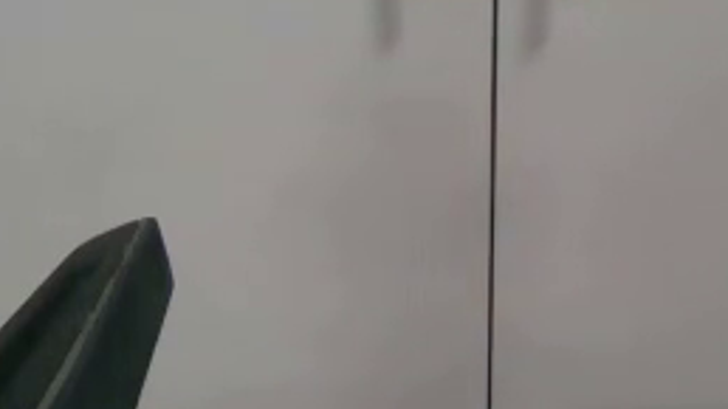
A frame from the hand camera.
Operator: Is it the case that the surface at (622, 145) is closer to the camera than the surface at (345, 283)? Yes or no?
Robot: Yes
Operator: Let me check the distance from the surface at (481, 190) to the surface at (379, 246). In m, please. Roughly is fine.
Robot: 0.07 m
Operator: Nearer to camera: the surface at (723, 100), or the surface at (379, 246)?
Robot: The surface at (723, 100)
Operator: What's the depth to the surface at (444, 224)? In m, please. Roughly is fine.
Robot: 0.54 m
